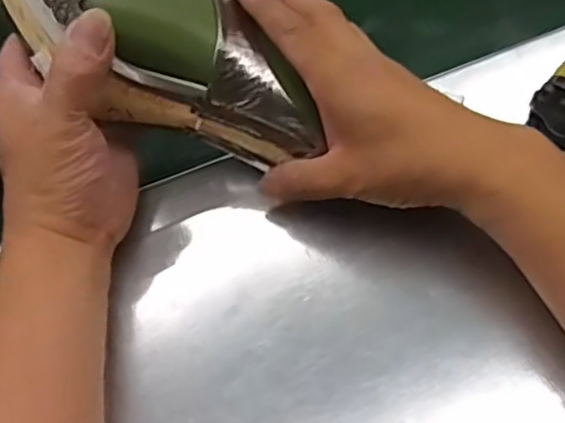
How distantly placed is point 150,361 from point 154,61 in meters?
0.160

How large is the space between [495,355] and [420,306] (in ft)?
0.149

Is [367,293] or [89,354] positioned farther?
[367,293]

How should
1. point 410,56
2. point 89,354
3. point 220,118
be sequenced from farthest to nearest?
point 410,56
point 220,118
point 89,354

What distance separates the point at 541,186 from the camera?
12.29 inches

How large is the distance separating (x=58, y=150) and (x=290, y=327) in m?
0.150

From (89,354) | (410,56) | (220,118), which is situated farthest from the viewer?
(410,56)

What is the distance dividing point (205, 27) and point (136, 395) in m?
0.198

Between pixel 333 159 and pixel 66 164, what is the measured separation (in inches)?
5.28

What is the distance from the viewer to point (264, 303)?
36.5 cm

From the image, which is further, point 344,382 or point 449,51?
point 449,51

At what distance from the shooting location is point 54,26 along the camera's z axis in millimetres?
327

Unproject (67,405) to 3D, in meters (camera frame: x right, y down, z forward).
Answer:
(-0.094, 0.084, 0.308)

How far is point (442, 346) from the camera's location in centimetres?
34.9

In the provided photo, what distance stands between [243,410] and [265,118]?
5.96 inches

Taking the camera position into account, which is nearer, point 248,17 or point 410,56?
point 248,17

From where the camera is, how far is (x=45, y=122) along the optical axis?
31.7 centimetres

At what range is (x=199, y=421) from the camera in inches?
13.66

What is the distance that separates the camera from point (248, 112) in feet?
1.180

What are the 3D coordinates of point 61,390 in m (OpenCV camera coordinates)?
(-0.096, 0.077, 0.307)

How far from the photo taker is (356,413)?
34.1 cm

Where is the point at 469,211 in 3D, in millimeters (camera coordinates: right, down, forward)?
(97, -1, 336)

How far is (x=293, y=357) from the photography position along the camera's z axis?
35.5 centimetres
